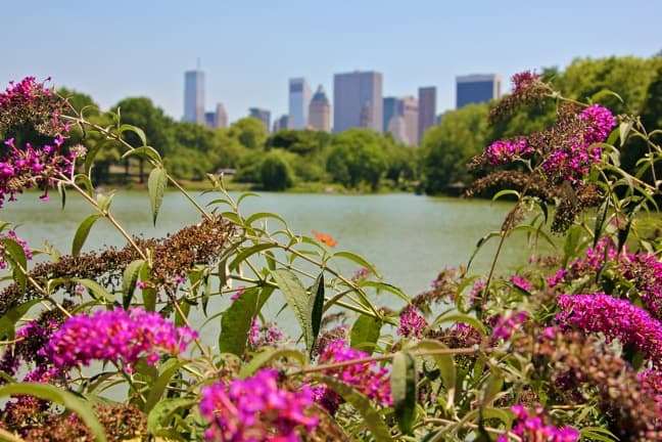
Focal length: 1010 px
breadth of the butterfly bush at (115, 339)	54 mm
the green leaf at (404, 390) breadth	26 mm
camera-to-green leaf at (404, 390) distance	1024 mm
